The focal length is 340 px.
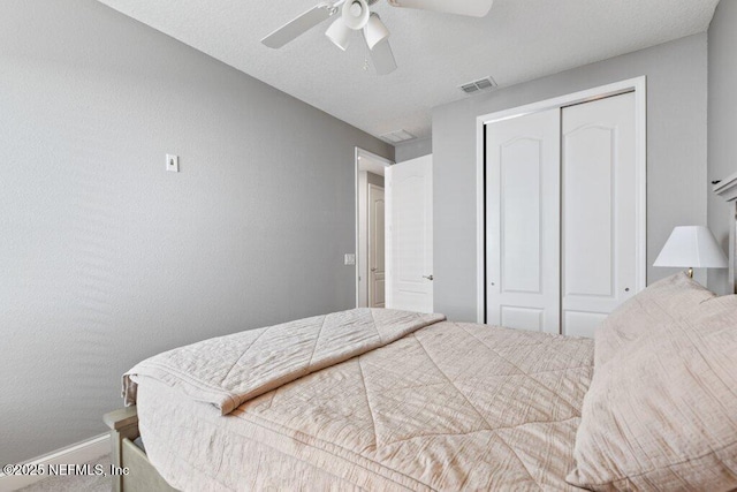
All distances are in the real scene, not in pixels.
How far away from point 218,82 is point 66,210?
132cm

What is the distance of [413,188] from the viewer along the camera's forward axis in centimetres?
378

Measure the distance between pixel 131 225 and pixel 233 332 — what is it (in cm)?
101

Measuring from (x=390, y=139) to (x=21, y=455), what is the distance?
3983 millimetres

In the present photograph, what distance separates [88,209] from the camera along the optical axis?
6.07 feet

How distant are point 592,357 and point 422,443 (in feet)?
2.92

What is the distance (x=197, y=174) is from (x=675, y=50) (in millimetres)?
3321

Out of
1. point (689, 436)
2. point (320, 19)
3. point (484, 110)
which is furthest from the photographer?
point (484, 110)

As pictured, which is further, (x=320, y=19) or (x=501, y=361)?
(x=320, y=19)

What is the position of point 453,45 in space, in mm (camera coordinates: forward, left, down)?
(2314, -573, -1356)

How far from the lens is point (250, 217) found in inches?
106

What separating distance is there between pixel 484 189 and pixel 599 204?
2.88 ft

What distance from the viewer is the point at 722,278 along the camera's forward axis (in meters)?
1.83

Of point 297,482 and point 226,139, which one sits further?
point 226,139

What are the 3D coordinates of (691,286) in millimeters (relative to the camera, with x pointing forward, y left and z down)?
(1124, -1062, 132)

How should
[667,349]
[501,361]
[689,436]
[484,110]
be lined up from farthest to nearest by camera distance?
1. [484,110]
2. [501,361]
3. [667,349]
4. [689,436]

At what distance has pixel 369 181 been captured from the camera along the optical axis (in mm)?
5281

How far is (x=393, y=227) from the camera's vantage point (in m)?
4.00

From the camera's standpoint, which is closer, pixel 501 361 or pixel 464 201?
pixel 501 361

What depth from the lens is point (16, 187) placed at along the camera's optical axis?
5.33 ft

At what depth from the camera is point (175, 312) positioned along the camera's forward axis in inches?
87.0

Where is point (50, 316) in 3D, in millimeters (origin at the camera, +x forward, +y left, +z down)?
(1710, 1592, 351)

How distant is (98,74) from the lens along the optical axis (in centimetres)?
190
